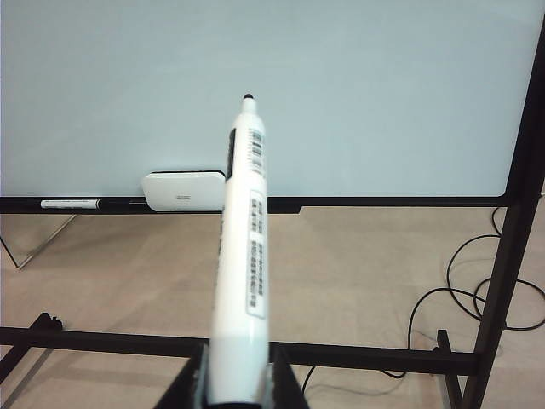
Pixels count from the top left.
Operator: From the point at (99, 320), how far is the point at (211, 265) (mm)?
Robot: about 448 millimetres
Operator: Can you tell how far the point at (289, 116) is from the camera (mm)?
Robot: about 518 millimetres
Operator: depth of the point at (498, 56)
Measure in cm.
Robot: about 44.1 centimetres
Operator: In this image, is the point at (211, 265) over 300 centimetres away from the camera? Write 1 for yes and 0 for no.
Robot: 0
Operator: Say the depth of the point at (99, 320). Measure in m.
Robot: about 1.391 metres
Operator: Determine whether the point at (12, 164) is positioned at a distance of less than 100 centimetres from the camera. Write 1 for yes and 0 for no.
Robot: 1
